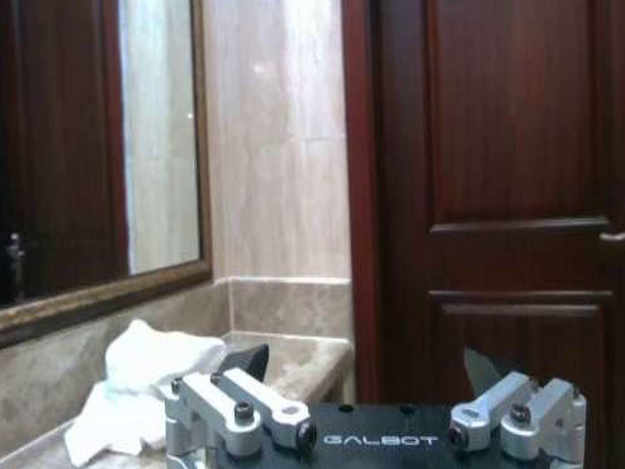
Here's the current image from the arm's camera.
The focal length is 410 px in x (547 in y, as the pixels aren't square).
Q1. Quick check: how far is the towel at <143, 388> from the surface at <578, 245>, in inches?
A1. 40.1 inches.

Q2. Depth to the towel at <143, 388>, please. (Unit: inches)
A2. 30.2 inches.

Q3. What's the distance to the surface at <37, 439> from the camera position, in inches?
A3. 29.2 inches.

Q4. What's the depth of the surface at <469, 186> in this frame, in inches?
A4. 43.1 inches.

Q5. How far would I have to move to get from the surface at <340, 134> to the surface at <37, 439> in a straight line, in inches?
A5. 31.7 inches.

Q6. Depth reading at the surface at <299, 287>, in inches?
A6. 45.8 inches.

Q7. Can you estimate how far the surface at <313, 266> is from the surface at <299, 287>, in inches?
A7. 2.3 inches.

